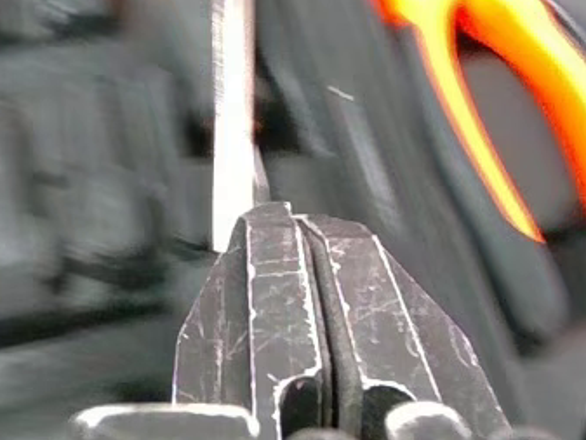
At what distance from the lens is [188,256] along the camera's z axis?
0.141 m

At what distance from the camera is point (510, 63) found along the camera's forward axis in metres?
0.178

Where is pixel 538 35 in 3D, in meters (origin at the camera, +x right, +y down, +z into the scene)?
(0.061, -0.046, 0.174)

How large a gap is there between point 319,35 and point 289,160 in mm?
32

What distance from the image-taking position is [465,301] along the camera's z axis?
0.463 ft

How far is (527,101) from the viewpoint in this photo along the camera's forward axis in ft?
0.574

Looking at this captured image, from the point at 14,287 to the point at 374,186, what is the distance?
3.01 inches

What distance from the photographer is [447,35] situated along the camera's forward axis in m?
0.170

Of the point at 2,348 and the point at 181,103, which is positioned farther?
the point at 181,103

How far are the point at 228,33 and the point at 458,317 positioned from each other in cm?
8.2

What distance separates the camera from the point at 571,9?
18.4cm

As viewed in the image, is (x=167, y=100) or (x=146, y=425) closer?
(x=146, y=425)

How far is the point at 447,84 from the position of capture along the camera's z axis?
0.527 ft

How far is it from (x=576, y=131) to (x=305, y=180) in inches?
2.68

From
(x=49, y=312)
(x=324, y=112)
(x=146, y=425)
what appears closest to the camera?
(x=146, y=425)

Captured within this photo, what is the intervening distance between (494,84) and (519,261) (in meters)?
0.051

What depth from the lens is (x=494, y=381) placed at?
13.6 centimetres

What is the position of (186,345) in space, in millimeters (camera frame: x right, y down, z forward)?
(-11, 13, 74)

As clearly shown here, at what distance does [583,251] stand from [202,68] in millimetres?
98

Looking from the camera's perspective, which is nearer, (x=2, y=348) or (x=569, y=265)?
(x=2, y=348)

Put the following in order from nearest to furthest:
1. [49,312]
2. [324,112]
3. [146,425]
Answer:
[146,425]
[49,312]
[324,112]

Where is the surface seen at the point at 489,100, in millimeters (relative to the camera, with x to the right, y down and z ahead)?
(48, -30, 172)

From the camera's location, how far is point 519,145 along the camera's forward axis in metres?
0.169
